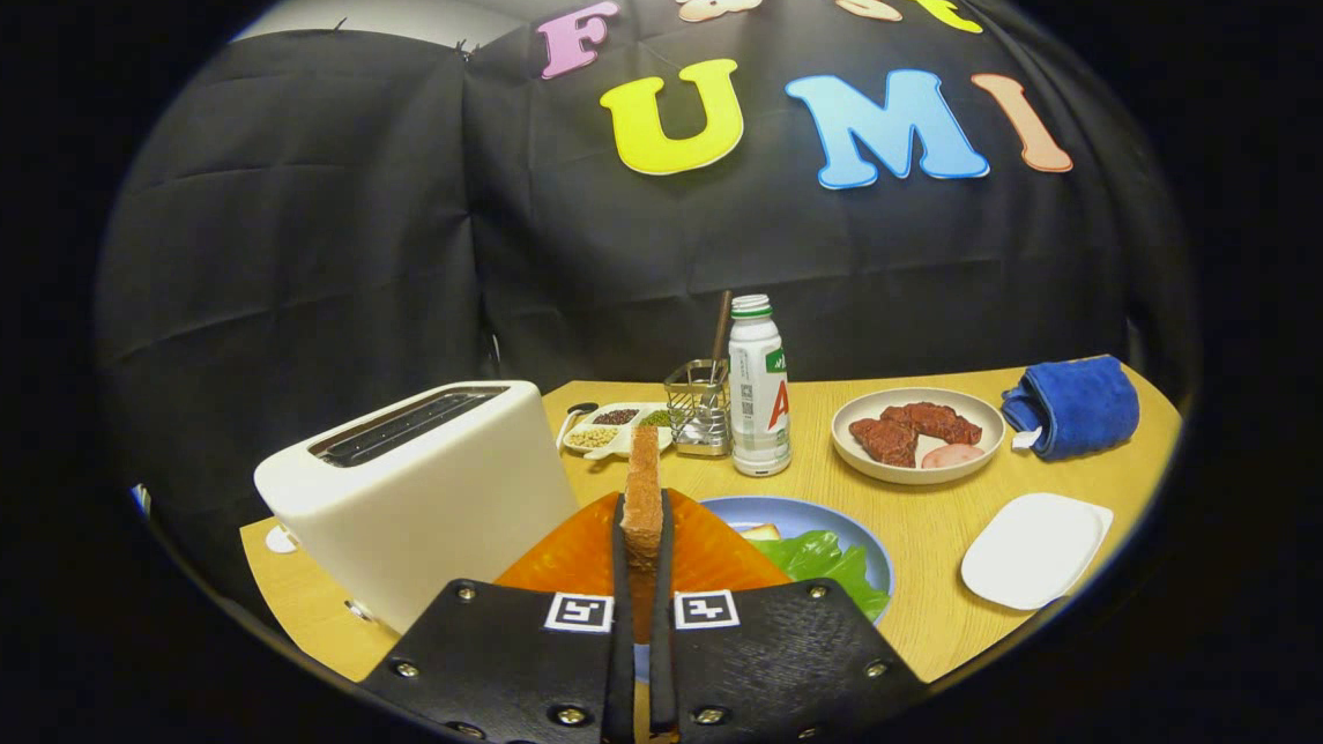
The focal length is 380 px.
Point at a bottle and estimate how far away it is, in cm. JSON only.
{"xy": [759, 387], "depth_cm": 33.6}
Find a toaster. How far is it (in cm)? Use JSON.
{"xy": [435, 485], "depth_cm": 16.4}
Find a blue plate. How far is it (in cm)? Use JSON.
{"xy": [874, 555], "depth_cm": 17.4}
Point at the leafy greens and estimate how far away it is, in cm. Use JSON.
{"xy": [822, 560], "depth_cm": 18.4}
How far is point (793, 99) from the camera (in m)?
0.535
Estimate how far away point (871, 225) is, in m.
0.532
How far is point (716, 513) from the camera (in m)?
0.271
